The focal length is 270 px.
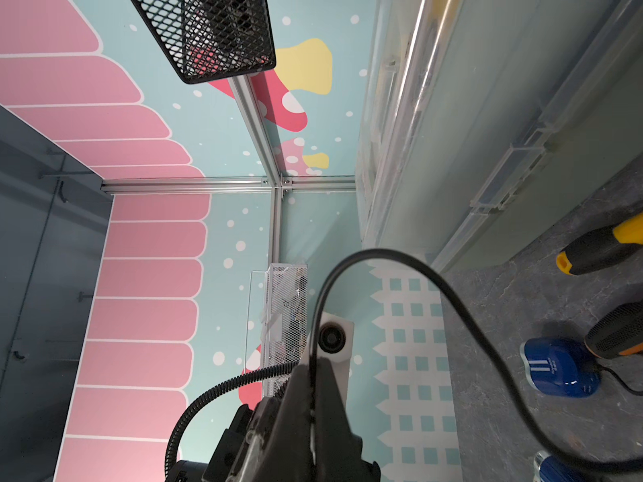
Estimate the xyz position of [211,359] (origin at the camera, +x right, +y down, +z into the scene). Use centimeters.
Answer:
(-29.0, 28.7, 70.0)

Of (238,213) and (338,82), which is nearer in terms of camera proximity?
(338,82)

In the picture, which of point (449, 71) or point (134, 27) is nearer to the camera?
point (449, 71)

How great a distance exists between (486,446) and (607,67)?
53.9cm

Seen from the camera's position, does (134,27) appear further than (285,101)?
No

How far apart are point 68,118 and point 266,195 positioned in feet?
1.550

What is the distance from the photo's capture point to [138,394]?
0.683 metres

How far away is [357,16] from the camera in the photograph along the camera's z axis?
37.4 cm

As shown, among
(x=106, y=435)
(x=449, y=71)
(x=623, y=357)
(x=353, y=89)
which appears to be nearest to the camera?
(x=449, y=71)

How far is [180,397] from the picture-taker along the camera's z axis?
2.232 feet

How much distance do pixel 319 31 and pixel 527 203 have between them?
348mm

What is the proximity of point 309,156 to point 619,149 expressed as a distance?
1.811ft

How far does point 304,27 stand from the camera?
1.264 ft

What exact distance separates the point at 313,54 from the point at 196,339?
67.9 cm

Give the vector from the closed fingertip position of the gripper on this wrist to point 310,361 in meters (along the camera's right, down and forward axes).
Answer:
(-0.001, -0.003, 0.013)

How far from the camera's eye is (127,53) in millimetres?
420

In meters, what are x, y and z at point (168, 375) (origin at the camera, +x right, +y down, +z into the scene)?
(-0.399, 0.326, 0.693)

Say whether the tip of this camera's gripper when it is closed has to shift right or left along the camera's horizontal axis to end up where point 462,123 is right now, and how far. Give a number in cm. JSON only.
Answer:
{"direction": "right", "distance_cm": 12.1}

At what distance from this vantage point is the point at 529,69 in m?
0.191

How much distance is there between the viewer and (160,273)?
2.479 ft

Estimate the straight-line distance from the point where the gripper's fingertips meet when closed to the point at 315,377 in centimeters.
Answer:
0.6

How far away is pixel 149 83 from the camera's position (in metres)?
0.475

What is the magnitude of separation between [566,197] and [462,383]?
0.415 meters

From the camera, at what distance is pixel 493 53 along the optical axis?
18.5 cm

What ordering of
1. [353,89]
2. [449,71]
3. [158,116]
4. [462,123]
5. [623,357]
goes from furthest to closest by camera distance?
[158,116]
[353,89]
[623,357]
[462,123]
[449,71]

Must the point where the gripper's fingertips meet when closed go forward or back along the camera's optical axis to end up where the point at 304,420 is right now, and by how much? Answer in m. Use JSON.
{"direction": "back", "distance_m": 0.027}

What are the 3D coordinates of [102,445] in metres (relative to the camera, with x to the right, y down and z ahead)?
(-0.544, 0.472, 0.657)
